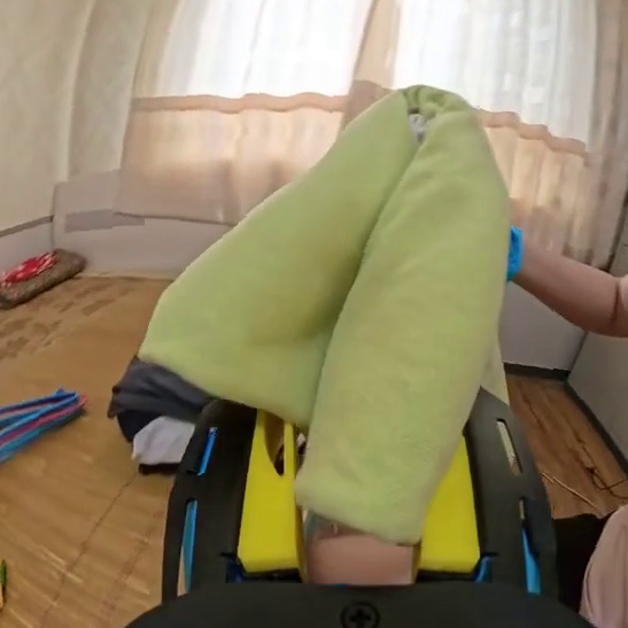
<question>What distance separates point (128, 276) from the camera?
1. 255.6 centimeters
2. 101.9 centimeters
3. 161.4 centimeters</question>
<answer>3.</answer>
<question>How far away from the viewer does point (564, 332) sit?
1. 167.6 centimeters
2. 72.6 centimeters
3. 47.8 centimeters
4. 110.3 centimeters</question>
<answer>1.</answer>
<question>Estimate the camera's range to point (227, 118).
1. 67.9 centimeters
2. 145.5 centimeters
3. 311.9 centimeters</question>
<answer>2.</answer>
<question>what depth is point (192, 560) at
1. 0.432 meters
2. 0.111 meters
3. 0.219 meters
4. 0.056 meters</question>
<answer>4.</answer>
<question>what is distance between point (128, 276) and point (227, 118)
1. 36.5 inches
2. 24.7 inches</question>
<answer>1.</answer>
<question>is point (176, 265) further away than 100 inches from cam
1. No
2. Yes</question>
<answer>1.</answer>
